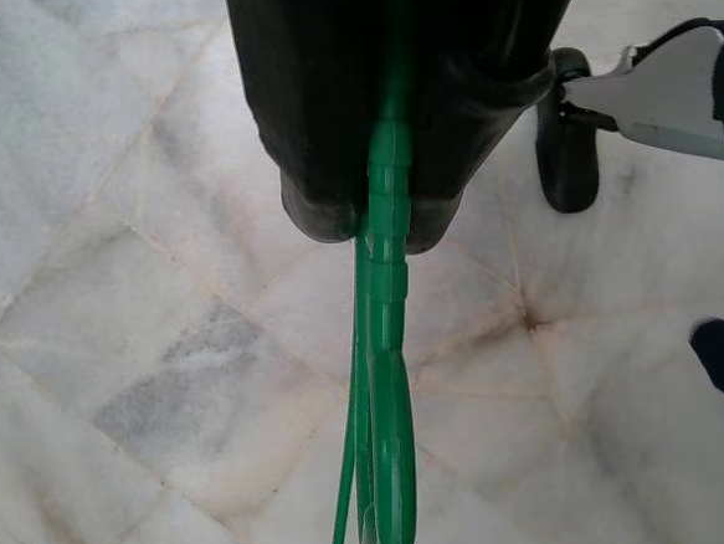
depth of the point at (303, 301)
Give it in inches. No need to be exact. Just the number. 25
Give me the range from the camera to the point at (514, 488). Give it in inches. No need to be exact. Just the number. 25
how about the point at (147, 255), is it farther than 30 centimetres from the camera Yes
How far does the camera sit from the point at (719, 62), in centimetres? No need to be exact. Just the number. 28
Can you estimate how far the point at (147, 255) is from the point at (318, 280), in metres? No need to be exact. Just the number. 0.23
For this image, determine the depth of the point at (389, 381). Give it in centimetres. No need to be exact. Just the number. 7
